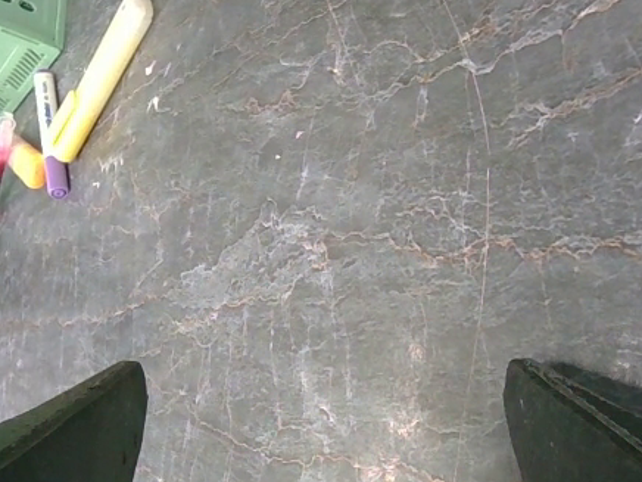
### Trimming one side off the image so that the yellow marker at pixel (x=102, y=68) stays in, which side goes, the left or right?
right

### Should a hand pushing the yellow marker at pixel (x=102, y=68) toward the gripper rest on its left side, camera's view?
yes

